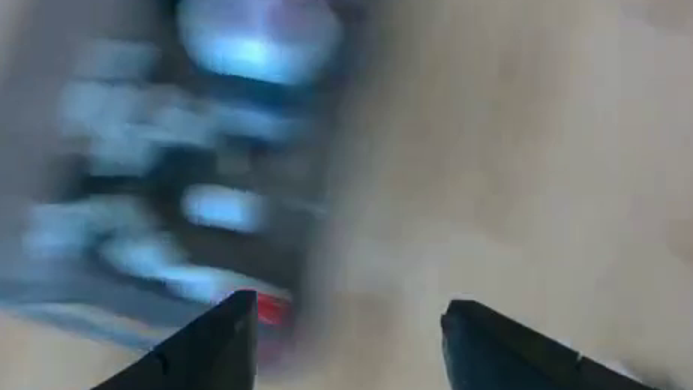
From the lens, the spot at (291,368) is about 248 millimetres away.
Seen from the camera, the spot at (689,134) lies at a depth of 307 millimetres.
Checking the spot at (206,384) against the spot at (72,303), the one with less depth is the spot at (206,384).
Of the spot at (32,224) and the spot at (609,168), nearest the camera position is the spot at (32,224).
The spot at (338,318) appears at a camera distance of 258 millimetres.
